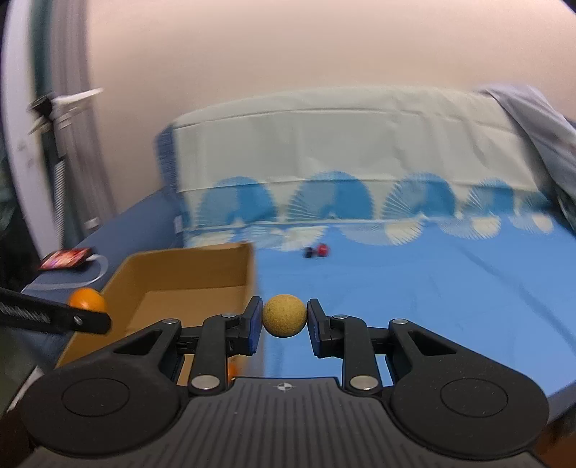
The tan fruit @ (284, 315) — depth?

Looking through the camera, the tan fruit @ (284, 315) is about 0.131 m away.

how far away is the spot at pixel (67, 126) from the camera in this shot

From the lens, the spot at pixel (67, 126) is about 0.668 m away.

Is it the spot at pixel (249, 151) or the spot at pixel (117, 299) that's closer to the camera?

Of the spot at pixel (117, 299) and the spot at pixel (249, 151), the one nearer the lens is the spot at pixel (117, 299).

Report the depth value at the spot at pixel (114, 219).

The camera sees the spot at pixel (114, 219) at a depth of 0.681 m.

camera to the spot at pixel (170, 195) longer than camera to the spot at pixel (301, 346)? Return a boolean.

True

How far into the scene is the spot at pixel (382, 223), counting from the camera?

The depth of the spot at pixel (382, 223) is 0.801 m.

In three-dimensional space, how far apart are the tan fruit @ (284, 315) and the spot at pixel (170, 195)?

The 3D distance between the tan fruit @ (284, 315) and the spot at pixel (170, 195) comes to 0.836 m.

